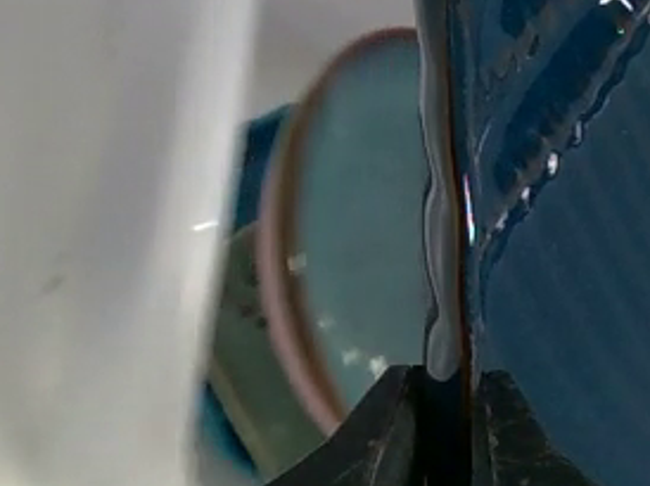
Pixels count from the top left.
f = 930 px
Between the spot at pixel (406, 437) and the spot at pixel (570, 143), what's the distance? Use mm. My estimate is 60 mm.
Is the spot at pixel (314, 169) more than 200 mm from where the picture was taken? Answer yes or no. yes
What's the depth to the spot at pixel (544, 81)? Use mm. 144 mm.
depth from camera for the spot at pixel (570, 143)
Use mm. It's roughly 146 mm from the lens.
depth of the spot at pixel (504, 302)
Use mm. Looks like 143 mm.
Is the camera closer to the spot at pixel (572, 297) than to the spot at pixel (406, 437)? Answer yes or no. no
